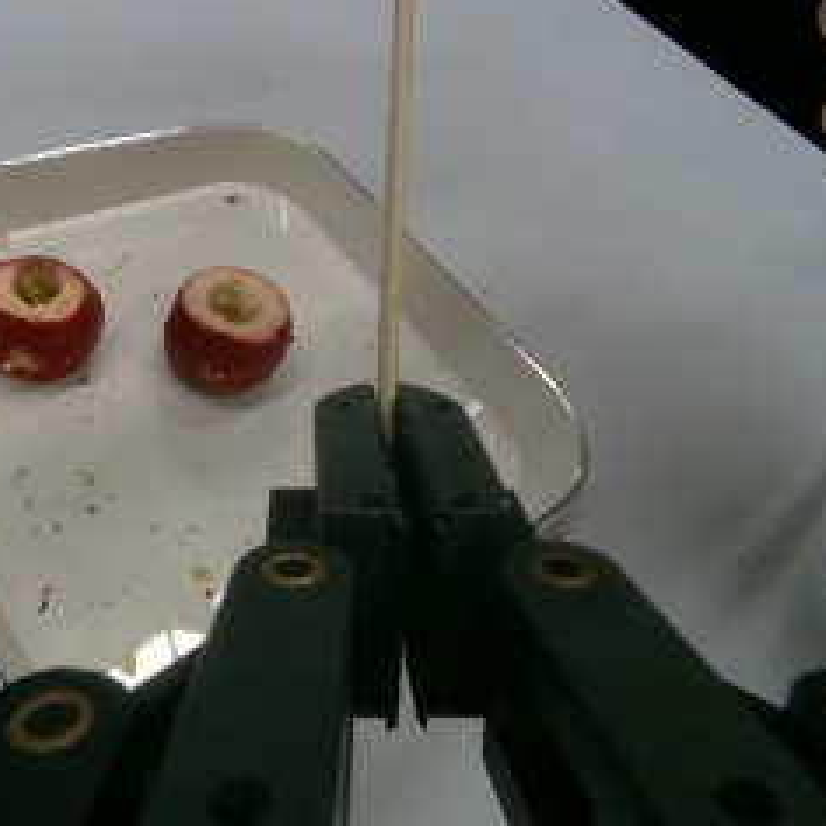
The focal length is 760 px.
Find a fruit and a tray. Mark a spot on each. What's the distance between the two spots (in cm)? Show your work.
Fruit: at (33, 306), depth ≈ 17.2 cm
Tray: at (78, 484), depth ≈ 16.2 cm
Difference in the image plane ≈ 4.2 cm
Depth difference = 17.2 - 16.2 = 1.0 cm
Straight-line distance = √(difference in the image plane² + depth difference²) = √(4.2² + 1.0²) = 4.3 cm
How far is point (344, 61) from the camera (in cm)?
31.8
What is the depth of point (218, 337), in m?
0.172
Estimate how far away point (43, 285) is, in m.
0.177
